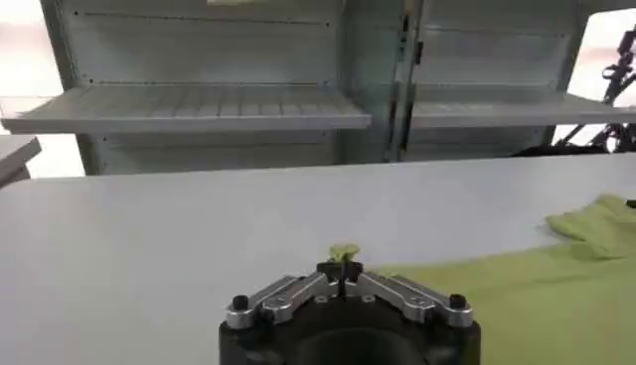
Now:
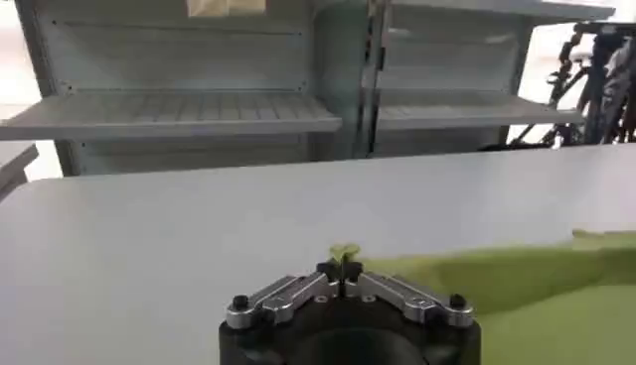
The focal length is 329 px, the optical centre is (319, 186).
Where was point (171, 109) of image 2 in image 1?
[191, 103]
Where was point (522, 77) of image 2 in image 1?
[573, 72]
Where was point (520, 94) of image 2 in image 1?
[570, 91]
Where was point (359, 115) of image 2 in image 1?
[391, 112]
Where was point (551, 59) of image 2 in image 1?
[607, 51]
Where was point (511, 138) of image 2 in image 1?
[557, 139]
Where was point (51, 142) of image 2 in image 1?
[72, 135]
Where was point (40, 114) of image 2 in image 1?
[60, 107]
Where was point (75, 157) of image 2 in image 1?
[95, 151]
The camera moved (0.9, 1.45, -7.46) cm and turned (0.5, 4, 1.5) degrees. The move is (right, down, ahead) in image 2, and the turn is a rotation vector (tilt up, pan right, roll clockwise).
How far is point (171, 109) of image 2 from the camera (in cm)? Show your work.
In image 1: (191, 103)
Lens distortion: small
With the camera's turn undone = (191, 103) rotated by (-0.5, -4, -1.5) degrees = (162, 107)
Parallax in x = 162 - 171 = -9 px, too small to triangulate
Estimated depth ≈ 98.5 cm
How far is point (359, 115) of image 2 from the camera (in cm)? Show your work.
In image 1: (391, 112)
Lens distortion: small
With the camera's turn undone = (391, 112) rotated by (-0.5, -4, -1.5) degrees = (365, 114)
Parallax in x = 365 - 359 = 6 px, too small to triangulate
Estimated depth ≈ 90.5 cm
